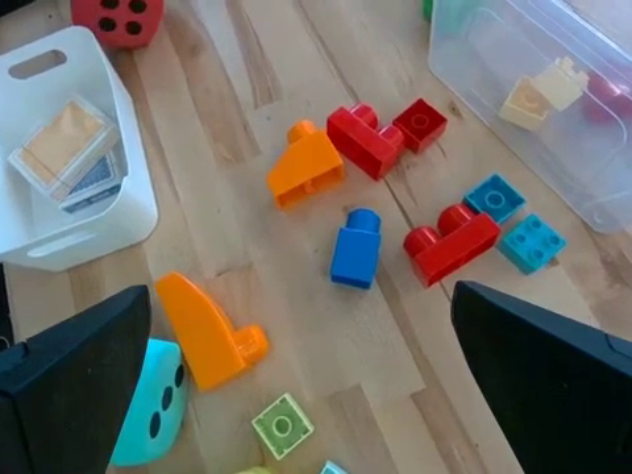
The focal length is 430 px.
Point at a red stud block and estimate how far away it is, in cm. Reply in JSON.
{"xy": [371, 149], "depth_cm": 34.6}
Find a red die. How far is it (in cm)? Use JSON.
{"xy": [123, 20], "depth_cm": 42.2}
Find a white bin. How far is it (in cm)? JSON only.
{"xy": [17, 231], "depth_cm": 39.2}
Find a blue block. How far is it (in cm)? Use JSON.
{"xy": [532, 242], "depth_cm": 31.1}
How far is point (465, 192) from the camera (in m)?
0.354
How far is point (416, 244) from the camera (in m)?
0.324
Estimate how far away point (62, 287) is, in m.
0.396
